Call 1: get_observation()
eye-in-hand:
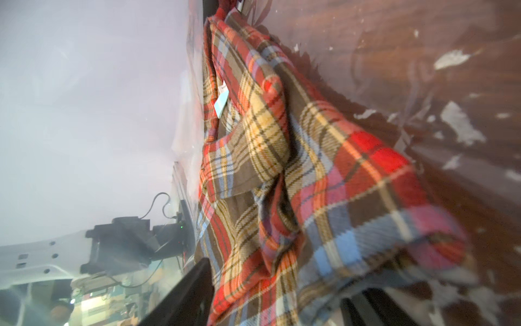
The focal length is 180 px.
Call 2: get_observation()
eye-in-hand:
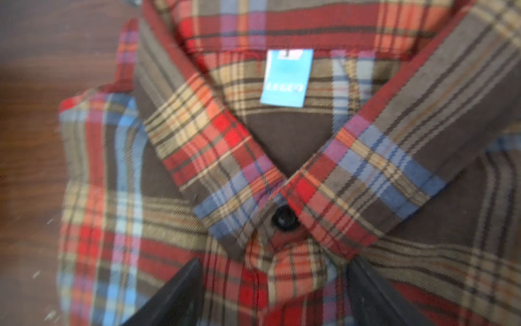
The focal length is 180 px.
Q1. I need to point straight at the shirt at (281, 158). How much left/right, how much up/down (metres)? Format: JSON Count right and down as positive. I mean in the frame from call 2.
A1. {"right_m": 0.010, "down_m": -0.046}

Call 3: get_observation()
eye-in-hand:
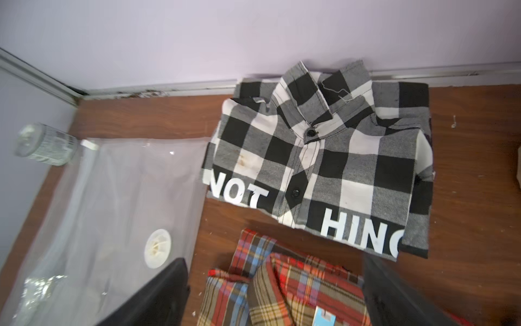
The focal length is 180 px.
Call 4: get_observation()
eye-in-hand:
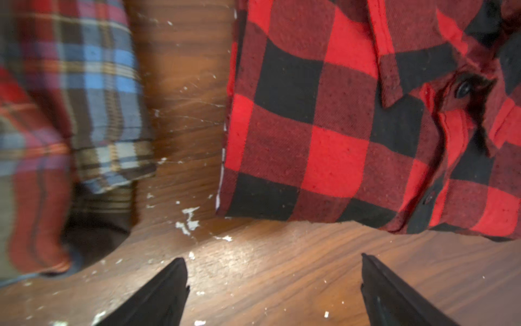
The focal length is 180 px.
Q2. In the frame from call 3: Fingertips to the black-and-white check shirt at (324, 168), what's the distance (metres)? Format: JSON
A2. {"result_m": 0.194}

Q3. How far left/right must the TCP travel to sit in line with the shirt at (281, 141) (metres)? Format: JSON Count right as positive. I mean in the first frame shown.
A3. {"right_m": 0.011}

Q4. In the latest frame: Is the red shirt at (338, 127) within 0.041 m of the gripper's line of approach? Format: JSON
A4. {"result": false}

